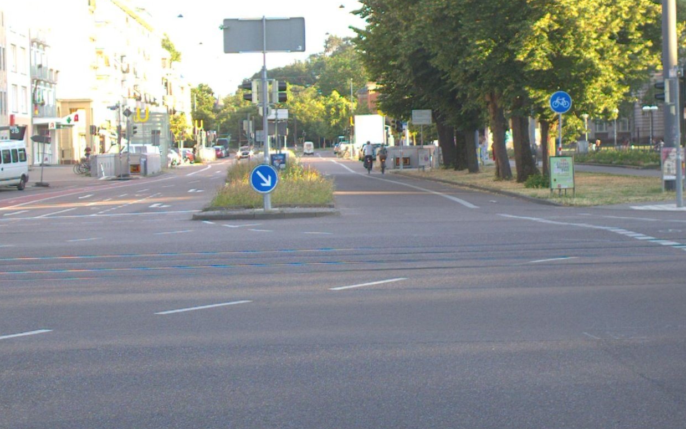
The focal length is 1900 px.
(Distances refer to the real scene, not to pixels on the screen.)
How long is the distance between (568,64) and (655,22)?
3855 mm

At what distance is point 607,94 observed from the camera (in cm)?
5805

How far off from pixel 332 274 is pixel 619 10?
36542mm

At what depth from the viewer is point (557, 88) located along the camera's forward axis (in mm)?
58158

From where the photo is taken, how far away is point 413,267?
22915 millimetres

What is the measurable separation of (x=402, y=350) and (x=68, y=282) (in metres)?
8.07

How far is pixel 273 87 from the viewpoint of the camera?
4615 centimetres

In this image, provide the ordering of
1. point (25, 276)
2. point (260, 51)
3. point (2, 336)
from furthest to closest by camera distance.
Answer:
point (260, 51), point (25, 276), point (2, 336)

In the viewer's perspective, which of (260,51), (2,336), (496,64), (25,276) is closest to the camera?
(2,336)

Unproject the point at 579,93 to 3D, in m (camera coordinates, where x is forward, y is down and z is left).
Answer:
(52.11, -3.29, -6.49)

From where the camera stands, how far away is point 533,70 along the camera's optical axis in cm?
6092

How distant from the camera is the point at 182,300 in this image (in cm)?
1899

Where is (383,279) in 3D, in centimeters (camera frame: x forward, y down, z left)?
(2104, 72, -44)

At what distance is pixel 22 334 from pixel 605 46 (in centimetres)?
4396

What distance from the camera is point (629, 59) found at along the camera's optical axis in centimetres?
6001

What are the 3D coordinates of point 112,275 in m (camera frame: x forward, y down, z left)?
(22.74, 0.73, 2.77)

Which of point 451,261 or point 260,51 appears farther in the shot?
point 260,51

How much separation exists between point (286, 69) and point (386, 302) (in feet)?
92.5

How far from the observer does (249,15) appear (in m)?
46.0

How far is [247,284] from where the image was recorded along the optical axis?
67.6 feet

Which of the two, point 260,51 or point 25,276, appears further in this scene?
point 260,51

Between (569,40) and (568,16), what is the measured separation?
13.0 feet
